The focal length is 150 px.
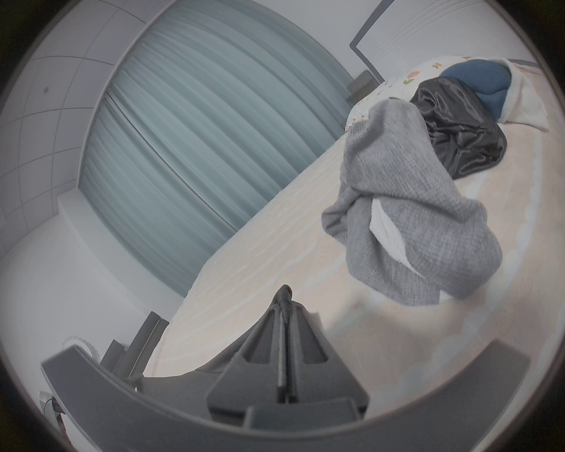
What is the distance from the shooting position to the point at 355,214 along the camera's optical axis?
0.178 m

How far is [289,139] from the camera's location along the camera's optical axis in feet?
3.686

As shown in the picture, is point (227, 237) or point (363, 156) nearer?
point (363, 156)

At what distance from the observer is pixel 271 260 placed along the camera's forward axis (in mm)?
351

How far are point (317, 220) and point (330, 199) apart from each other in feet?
0.224

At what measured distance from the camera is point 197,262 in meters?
1.674

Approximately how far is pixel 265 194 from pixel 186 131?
0.912 m

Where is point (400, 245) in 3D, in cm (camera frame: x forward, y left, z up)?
(10.5, -9.7, -1.6)

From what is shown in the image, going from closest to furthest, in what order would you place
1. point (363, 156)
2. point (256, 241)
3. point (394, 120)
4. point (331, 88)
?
point (394, 120) < point (363, 156) < point (256, 241) < point (331, 88)

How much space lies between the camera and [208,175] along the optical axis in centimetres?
124.0

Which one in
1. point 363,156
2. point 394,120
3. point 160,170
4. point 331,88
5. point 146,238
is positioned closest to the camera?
point 394,120

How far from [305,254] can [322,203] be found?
0.157 meters

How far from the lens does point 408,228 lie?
0.299 ft

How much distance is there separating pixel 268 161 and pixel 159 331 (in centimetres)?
238.5

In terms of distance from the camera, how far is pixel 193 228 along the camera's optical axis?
1.470 metres

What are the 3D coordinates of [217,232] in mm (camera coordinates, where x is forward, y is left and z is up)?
(1474, 657, -66)

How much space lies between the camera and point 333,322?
138 mm

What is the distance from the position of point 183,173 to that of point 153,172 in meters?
0.383

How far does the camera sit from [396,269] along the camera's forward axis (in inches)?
4.42

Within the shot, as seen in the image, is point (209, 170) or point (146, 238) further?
point (146, 238)

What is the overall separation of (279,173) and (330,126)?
0.587m

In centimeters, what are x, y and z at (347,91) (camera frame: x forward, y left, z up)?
(99.2, -57.6, 117.0)

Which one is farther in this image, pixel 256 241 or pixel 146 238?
pixel 146 238
